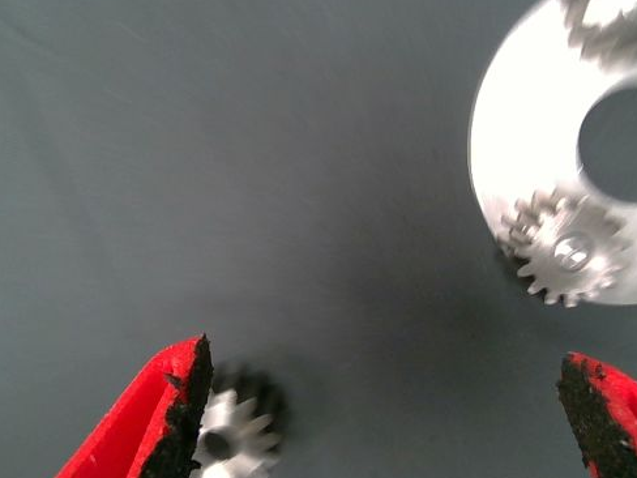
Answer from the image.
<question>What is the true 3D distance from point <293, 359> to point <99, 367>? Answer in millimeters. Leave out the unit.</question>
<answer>94</answer>
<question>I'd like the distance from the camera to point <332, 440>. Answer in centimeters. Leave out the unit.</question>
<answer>24.9</answer>
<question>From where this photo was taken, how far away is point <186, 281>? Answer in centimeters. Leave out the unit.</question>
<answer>23.8</answer>
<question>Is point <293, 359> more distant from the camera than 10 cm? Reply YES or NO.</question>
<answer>YES</answer>
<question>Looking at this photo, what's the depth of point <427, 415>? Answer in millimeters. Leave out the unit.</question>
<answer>244</answer>
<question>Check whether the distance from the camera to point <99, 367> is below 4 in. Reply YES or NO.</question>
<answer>NO</answer>
